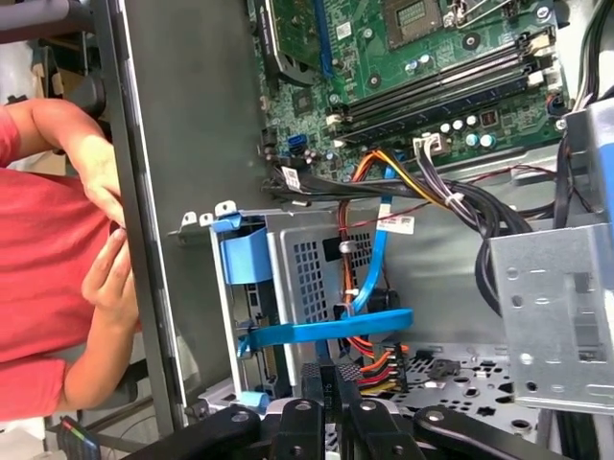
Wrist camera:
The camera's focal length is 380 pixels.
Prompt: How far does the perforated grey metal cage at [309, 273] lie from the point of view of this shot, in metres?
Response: 0.242 metres.

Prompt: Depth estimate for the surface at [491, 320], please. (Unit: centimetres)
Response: 28.8 centimetres.

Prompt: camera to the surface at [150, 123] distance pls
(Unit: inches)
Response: 10.0 inches.

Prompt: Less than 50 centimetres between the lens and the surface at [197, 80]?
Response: Yes.

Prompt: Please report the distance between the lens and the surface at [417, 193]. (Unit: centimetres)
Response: 24.5 centimetres.

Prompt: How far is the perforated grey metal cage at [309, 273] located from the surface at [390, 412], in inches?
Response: 5.3 inches.

